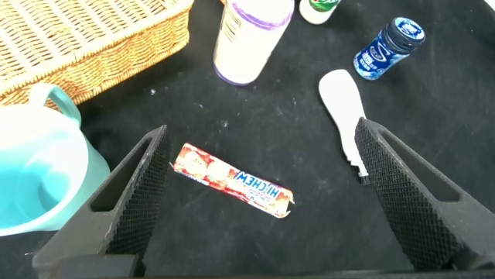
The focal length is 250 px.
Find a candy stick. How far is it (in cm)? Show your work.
Pixel: (231, 180)
Endpoints: (178, 155), (287, 206)
Size in the image = sqrt((287 - 178)^2 + (206 - 155)^2) = 120 px
Physical size ≈ 12.4 cm
Depth = focal length * physical size / size in the image = 250 * 12.4 / 120 = 25.8 cm
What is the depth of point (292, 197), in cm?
28.3
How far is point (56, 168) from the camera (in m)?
0.233
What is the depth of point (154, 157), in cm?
9.3
